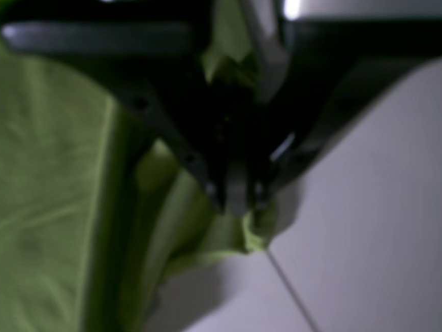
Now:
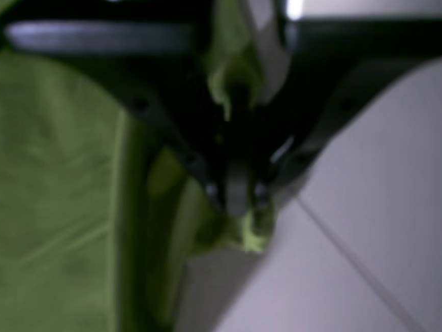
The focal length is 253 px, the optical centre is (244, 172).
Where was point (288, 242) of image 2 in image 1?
[235, 267]
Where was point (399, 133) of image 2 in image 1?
[375, 168]
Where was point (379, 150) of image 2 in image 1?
[349, 184]
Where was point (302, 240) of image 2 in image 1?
[250, 268]
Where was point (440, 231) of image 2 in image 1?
[408, 293]
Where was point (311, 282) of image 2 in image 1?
[252, 318]
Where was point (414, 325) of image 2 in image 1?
out of view
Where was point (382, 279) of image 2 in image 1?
out of view
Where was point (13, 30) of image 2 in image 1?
on the gripper
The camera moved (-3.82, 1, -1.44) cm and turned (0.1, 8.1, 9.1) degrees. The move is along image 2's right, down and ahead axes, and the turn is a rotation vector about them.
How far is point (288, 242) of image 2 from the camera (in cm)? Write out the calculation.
In image 1: (235, 267)
Lens distortion: small
Without the rotation = (235, 267) rotated by (-0.1, -8.1, -9.1) degrees = (214, 272)
Disparity in x = 214 - 288 = -74 px
Pixels from centre = 214 - 244 = -30 px
Depth = (focal length * move right - pixels from centre * move ahead) / disparity = (253 * (-3.82) - (-30) * (-1.44)) / (-74) = (-966.46 - 43.2) / (-74) = -1009.66 / (-74) = 13.6 cm
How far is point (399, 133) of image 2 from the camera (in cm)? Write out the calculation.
In image 1: (375, 168)
Lens distortion: too large to triangulate
Depth by eye ~ 13.1 cm
